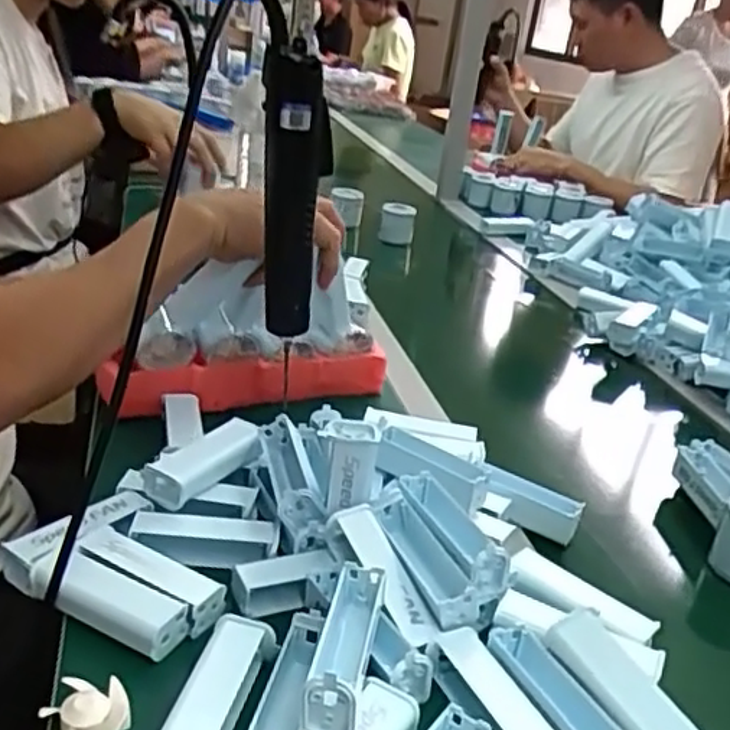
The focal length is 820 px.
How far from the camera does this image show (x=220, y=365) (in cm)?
76.0

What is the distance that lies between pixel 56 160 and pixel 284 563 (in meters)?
0.750

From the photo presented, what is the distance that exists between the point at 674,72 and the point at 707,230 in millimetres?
693

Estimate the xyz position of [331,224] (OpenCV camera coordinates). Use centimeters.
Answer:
(-3.1, -12.6, 74.1)

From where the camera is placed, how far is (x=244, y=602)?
514 millimetres

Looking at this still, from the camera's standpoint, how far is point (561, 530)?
636mm

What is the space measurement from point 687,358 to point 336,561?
63.2 cm

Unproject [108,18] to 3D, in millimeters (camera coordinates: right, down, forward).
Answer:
(-655, -885, 2107)

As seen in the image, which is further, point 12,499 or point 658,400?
point 658,400

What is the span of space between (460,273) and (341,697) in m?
1.599

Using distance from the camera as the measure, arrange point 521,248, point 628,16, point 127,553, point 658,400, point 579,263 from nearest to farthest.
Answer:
1. point 127,553
2. point 658,400
3. point 579,263
4. point 521,248
5. point 628,16

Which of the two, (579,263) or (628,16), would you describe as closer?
(579,263)

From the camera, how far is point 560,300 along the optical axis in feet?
4.031

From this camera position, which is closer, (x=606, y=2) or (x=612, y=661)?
(x=612, y=661)

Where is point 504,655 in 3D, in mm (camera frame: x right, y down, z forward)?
(83, 173, 482)

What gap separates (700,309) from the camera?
1.073 meters

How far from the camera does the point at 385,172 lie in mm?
2094

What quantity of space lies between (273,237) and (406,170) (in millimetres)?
1482

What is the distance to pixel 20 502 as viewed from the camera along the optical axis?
2.448 feet

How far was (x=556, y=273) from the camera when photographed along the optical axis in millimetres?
1313

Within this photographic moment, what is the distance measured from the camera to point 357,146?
2306 millimetres

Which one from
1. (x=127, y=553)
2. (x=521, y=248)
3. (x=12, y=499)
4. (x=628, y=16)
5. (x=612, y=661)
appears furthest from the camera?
(x=628, y=16)

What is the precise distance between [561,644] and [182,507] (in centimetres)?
27.2
